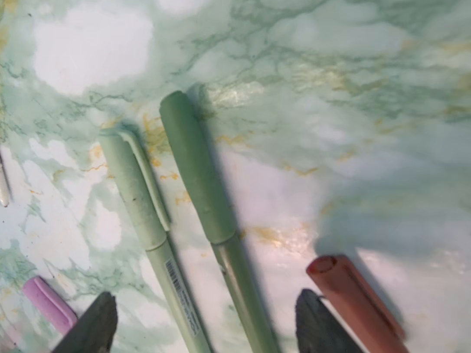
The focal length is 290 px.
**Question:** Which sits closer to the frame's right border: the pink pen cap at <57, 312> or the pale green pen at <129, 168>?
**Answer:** the pale green pen

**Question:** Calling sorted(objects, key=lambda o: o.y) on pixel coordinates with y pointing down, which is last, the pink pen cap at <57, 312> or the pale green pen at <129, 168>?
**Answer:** the pink pen cap

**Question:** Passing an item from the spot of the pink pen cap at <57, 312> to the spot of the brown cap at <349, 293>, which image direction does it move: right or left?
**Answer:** right

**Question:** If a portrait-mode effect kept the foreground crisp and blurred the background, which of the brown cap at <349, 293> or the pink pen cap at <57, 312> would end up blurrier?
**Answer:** the pink pen cap

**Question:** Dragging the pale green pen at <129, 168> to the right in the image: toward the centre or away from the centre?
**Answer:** toward the centre

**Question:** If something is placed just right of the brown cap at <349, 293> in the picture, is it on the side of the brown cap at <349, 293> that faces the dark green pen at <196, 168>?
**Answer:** no

